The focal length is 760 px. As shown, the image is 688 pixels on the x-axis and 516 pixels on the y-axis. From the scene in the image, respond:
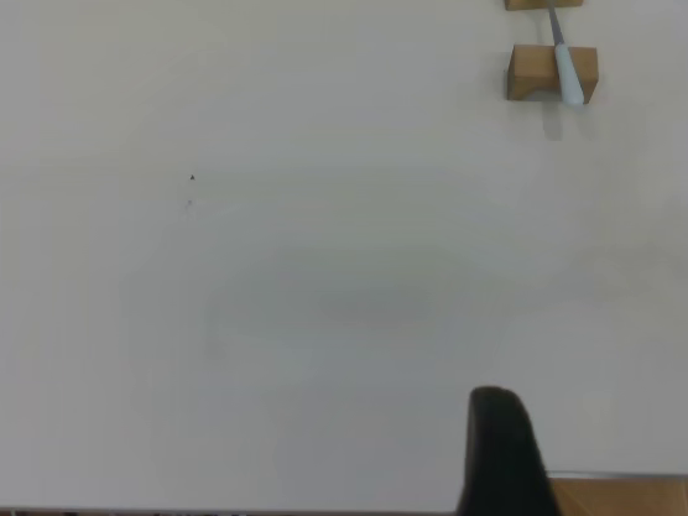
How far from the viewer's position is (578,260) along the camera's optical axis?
51.0cm

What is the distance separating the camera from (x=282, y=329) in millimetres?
501

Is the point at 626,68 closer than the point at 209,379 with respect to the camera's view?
No

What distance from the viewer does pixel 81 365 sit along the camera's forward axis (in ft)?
1.637

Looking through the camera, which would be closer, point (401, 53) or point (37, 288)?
point (37, 288)

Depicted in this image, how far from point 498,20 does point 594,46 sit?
0.079 metres

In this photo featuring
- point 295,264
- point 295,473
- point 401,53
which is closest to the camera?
point 295,473

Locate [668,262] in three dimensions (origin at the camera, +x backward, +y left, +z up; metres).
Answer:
(-0.506, -0.218, -0.003)

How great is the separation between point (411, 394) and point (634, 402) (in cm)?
13.6

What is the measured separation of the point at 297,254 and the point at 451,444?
0.426 meters

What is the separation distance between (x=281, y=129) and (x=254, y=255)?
0.109m

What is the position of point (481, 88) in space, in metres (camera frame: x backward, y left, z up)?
(-0.584, -0.106, 0.131)

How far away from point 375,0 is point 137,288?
1.009 ft

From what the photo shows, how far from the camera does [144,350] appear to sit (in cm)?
50.0

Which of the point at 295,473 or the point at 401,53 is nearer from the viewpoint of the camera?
the point at 295,473

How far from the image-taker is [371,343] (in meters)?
0.492

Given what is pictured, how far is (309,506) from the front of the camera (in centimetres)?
44.8

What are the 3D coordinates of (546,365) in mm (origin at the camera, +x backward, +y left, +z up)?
(-478, -128, -68)

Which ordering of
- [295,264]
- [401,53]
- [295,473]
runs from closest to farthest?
[295,473]
[295,264]
[401,53]

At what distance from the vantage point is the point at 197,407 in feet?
1.575

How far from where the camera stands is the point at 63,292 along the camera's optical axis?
524 mm

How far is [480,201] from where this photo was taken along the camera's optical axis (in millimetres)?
537

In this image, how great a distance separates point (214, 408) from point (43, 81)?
1.021 ft
